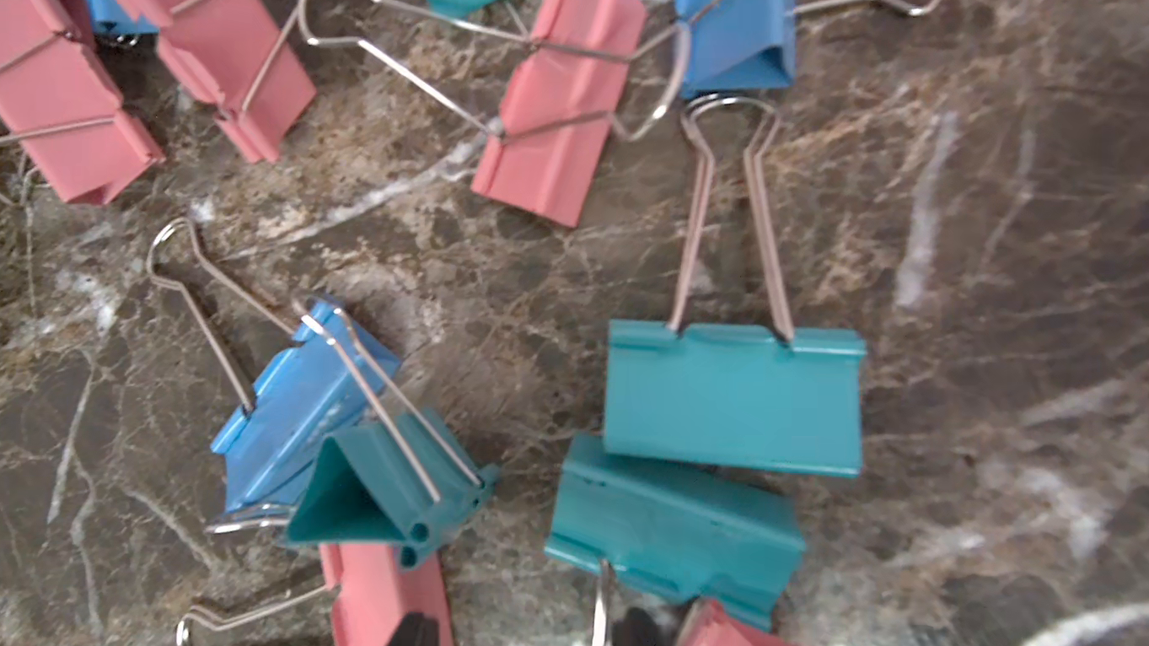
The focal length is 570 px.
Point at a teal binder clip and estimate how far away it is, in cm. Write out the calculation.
Position in the image: (693, 534)
Opposite edges: (557, 495), (795, 571)
Span in the image = sqrt((795 - 557)**2 + (571 - 495)**2) = 250 px
Actual span ~ 5.1 cm
Distance from the camera = focal length * actual span / span in the image = 570 * 5.1 / 250 = 11.6 cm
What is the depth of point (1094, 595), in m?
0.119
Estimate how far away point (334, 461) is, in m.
0.110
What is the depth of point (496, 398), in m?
0.146
